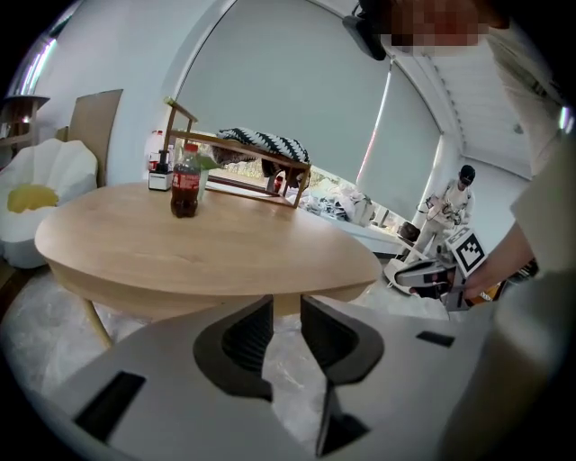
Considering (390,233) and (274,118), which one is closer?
(274,118)

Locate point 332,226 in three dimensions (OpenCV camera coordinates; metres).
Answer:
(0.206, -0.021, 0.617)

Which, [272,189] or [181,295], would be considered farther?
[272,189]

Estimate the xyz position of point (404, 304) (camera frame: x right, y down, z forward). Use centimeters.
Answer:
(107.3, 68.4, 93.7)

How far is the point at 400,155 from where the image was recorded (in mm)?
1295

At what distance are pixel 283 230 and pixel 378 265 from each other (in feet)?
1.027

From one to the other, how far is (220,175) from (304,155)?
781 millimetres

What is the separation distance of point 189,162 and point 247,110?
0.917 m

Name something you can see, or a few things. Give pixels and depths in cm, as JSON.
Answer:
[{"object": "cola bottle", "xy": [184, 185], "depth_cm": 23.1}, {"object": "coffee table", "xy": [208, 248], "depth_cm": 21.0}]

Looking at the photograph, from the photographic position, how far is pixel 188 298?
130 mm

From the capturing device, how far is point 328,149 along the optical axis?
1.064 metres

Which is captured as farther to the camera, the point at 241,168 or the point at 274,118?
the point at 241,168

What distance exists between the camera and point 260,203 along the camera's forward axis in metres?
0.573

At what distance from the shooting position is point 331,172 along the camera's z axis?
3.861 feet

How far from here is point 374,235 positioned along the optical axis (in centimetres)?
148.3

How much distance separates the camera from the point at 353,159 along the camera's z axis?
3.848 feet

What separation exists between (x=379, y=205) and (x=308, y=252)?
6.345 feet

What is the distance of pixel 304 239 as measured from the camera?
0.376 metres
